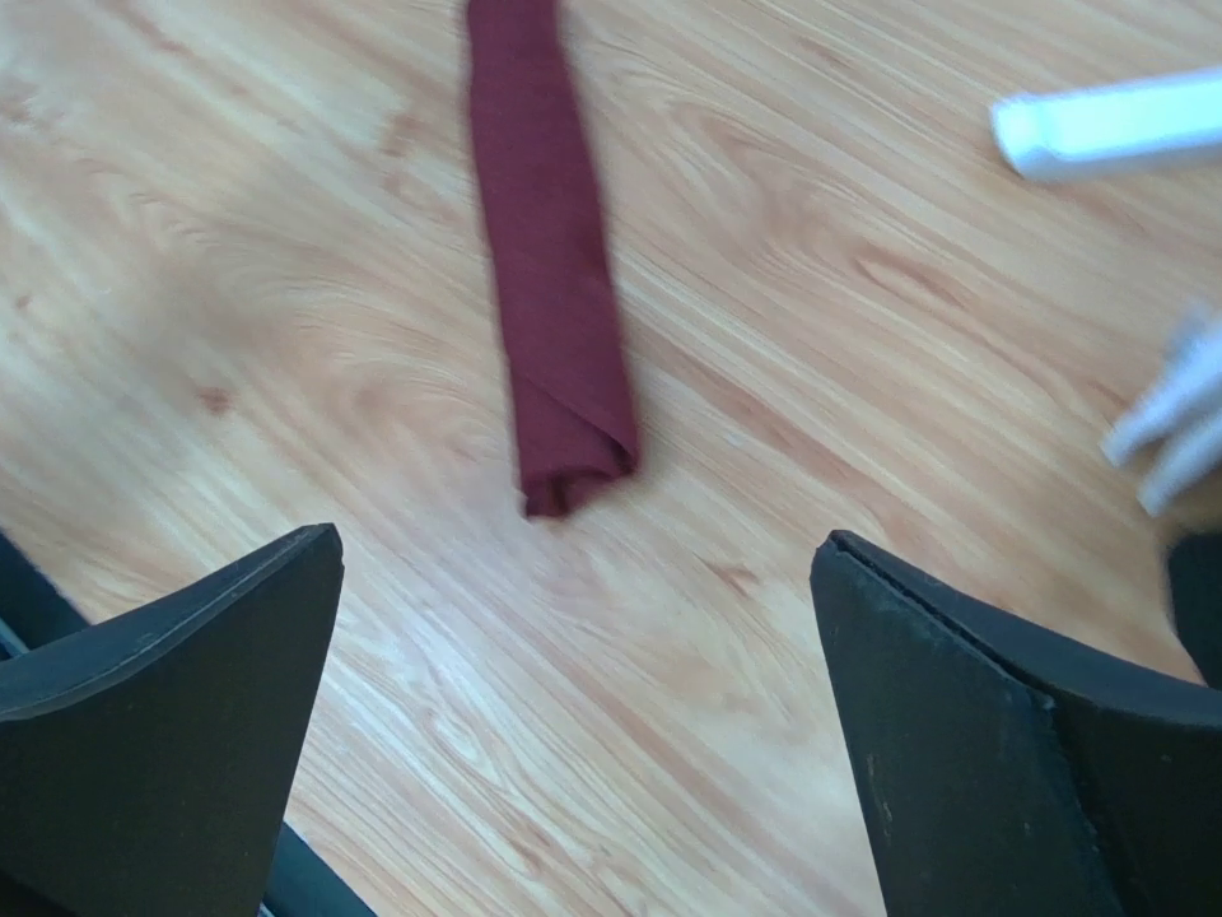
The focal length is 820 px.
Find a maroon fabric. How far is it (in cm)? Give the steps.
Pixel: (531, 157)
Edges: (492, 261), (605, 245)
Span in pixels = √((605 − 492)² + (261 − 245)²) = 114 px
Real span ≈ 5.6 cm
Depth = focal length × real span / span in pixels = 820 × 5.6 / 114 = 40.3 cm
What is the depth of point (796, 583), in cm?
34.9
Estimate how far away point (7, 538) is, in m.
0.401
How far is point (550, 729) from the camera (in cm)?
34.6
